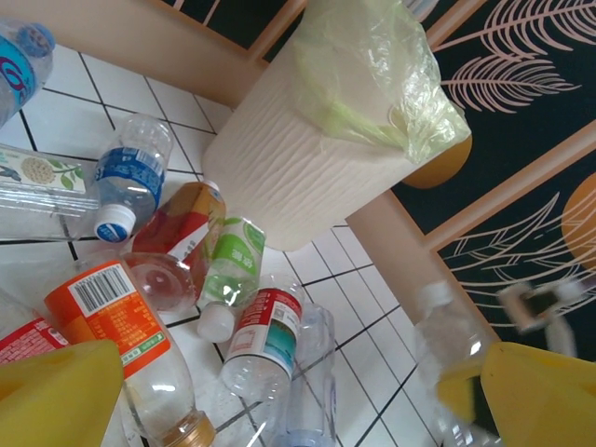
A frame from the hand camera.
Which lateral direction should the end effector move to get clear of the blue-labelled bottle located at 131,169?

Right.

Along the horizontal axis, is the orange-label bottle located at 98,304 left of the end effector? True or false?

True.

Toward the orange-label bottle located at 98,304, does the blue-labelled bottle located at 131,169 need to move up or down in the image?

Down.

